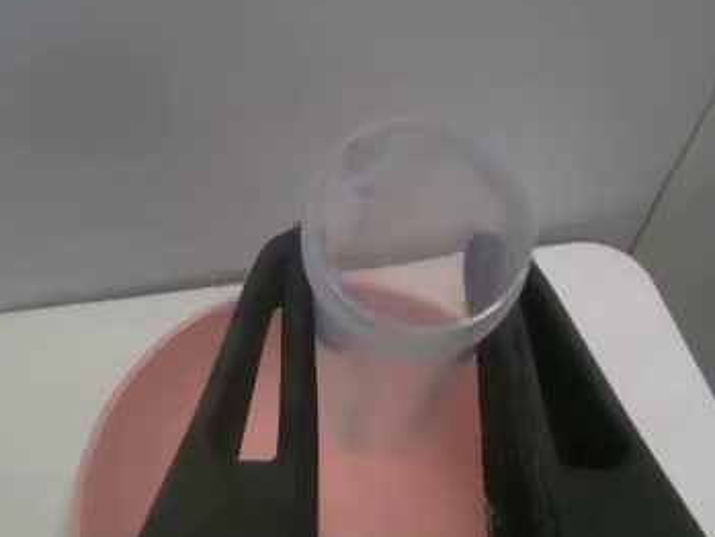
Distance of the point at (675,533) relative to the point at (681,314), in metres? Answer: approx. 0.45 metres
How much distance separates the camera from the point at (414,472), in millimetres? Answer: approx. 254 millimetres
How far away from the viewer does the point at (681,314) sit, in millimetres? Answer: approx. 476 millimetres
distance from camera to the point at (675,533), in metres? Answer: approx. 0.07 metres
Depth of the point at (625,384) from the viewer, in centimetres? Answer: approx. 30 centimetres
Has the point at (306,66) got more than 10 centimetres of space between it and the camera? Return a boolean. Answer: true
